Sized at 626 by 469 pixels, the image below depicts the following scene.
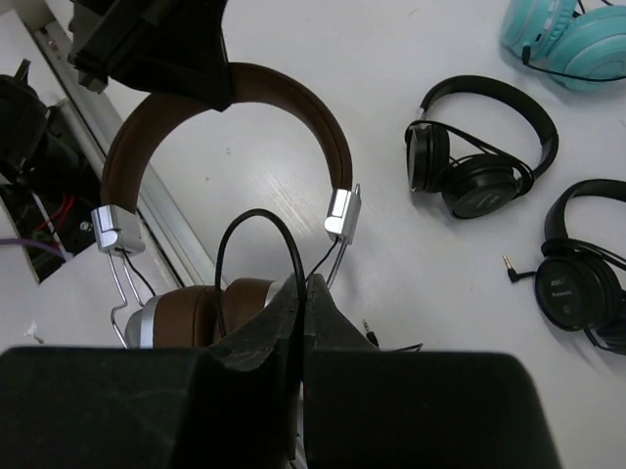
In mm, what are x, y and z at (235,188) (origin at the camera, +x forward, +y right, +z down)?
(434, -98, -49)

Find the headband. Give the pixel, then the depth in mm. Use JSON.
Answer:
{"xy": [293, 99], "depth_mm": 228}

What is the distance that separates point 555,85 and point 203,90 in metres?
0.404

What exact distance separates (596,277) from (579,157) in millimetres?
162

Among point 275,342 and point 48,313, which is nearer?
point 275,342

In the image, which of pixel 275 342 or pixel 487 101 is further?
pixel 487 101

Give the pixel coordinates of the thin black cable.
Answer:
(257, 212)

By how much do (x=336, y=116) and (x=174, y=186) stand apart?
0.673 ft

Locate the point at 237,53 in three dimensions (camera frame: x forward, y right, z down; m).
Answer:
(0.492, -0.109, -0.230)

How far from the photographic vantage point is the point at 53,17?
1.822 ft

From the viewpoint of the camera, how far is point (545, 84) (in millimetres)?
439

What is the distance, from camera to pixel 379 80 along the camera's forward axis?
0.460 metres

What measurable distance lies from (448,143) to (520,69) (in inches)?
7.04

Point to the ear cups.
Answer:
(196,308)

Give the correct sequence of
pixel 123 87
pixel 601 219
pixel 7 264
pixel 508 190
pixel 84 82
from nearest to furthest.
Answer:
pixel 84 82 < pixel 508 190 < pixel 601 219 < pixel 7 264 < pixel 123 87

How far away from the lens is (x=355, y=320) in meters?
0.379

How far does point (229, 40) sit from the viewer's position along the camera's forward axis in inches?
19.65

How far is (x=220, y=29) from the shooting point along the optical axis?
194mm

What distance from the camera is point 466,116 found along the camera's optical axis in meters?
0.435

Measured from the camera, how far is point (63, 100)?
48.4 cm
